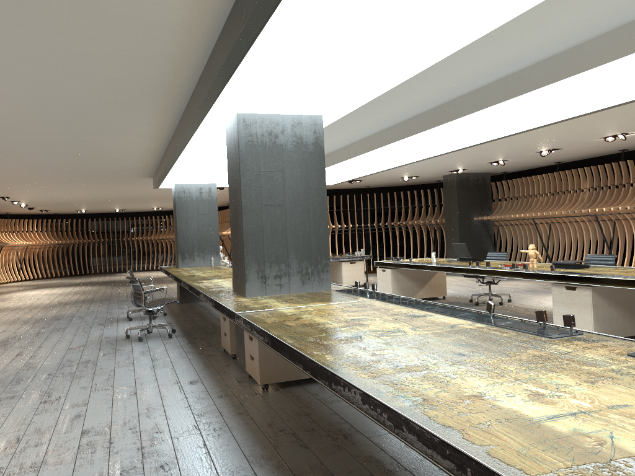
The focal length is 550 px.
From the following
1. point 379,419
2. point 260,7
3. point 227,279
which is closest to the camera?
point 379,419

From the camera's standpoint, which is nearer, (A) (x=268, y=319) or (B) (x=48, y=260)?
(A) (x=268, y=319)

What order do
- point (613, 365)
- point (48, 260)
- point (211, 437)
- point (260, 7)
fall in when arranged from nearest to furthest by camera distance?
1. point (613, 365)
2. point (260, 7)
3. point (211, 437)
4. point (48, 260)

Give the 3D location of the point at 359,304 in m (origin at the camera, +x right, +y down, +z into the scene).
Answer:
(0.34, 0.61, 4.40)

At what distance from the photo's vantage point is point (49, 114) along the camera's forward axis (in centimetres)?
604

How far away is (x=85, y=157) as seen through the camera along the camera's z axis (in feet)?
29.8

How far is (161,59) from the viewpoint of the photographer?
14.4 ft

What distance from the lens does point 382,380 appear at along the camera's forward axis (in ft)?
6.99

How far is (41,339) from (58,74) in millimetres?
4735

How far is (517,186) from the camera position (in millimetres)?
14449

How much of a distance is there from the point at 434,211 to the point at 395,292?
13.7m

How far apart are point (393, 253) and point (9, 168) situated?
15.2 m

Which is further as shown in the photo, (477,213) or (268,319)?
(477,213)

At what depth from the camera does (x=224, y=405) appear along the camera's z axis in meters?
4.38

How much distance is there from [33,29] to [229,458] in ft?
10.0

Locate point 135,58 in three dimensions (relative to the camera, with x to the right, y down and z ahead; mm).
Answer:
(-1433, -1339, 4330)

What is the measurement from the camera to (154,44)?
4.05m

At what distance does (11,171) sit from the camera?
10.3m

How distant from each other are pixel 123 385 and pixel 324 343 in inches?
119

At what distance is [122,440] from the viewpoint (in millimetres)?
3691

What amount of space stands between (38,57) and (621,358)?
14.2 feet

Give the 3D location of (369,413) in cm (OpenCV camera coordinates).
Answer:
(19, 65, 194)

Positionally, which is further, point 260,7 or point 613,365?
point 260,7
